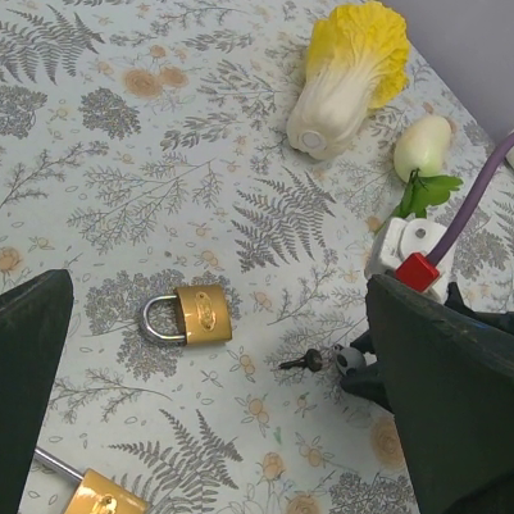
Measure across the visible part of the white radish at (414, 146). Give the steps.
Physical size: about 5.4 cm
Opposite edges: (398, 141), (443, 155)
Size in pixels = sqrt((443 - 398)^2 + (155 - 141)^2) = 47 px
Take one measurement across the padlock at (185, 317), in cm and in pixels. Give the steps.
Physical size: about 4.4 cm
Opposite edges: (182, 287), (188, 344)
Size in pixels = sqrt((188 - 182)^2 + (344 - 287)^2) = 57 px
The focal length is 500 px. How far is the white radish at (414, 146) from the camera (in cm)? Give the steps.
Distance from the camera = focal length * physical size / size in pixels = 500 * 5.4 / 47 = 57.4 cm
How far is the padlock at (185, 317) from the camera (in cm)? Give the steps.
Distance from the camera = focal length * physical size / size in pixels = 500 * 4.4 / 57 = 38.6 cm
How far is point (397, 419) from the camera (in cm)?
12.3
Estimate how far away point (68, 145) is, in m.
0.445
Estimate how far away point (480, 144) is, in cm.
73.4
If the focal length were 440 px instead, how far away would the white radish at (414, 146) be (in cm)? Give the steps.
Distance from the camera = focal length * physical size / size in pixels = 440 * 5.4 / 47 = 50.6 cm
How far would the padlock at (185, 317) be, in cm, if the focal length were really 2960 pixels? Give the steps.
Distance from the camera = focal length * physical size / size in pixels = 2960 * 4.4 / 57 = 228.5 cm
